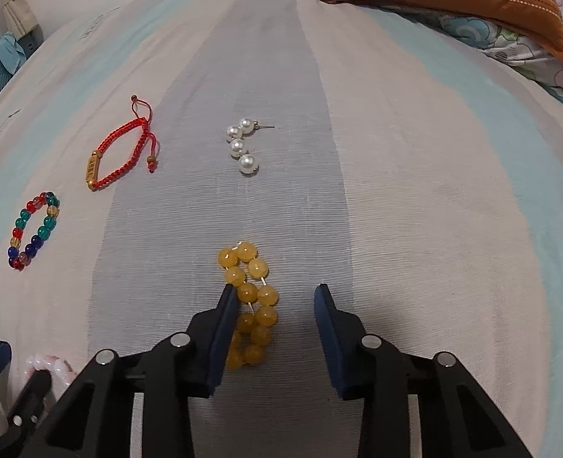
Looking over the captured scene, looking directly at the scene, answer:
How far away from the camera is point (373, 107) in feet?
0.594

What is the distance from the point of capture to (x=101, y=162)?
0.160m

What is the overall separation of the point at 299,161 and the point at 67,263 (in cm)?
16.6

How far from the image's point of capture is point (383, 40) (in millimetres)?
278

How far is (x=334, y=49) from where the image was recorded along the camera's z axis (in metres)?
0.247

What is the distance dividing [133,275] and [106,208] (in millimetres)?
56

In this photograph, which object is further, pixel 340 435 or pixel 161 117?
pixel 161 117

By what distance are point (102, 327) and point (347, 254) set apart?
0.451 feet

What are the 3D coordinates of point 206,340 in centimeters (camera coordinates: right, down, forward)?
(-2.5, 3.7, 7.8)

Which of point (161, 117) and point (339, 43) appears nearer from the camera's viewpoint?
point (161, 117)

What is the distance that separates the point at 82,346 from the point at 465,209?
24.6cm

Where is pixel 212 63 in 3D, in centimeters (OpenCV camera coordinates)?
(-7.6, -18.3, 23.4)

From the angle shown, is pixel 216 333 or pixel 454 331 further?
pixel 454 331

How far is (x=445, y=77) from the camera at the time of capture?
0.224 meters

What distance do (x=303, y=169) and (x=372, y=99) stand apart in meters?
0.105

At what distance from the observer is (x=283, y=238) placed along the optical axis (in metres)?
0.130

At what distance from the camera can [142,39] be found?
1.086 ft

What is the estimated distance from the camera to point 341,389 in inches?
2.51

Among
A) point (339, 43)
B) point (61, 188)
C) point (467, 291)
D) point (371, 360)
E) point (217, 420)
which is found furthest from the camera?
point (339, 43)

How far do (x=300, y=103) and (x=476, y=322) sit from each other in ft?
0.630

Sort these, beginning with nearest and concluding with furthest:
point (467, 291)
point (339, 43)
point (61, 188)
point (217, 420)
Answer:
point (217, 420)
point (467, 291)
point (61, 188)
point (339, 43)

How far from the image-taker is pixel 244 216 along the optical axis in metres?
0.136

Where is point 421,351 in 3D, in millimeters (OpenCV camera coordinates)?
(68, 59, 101)
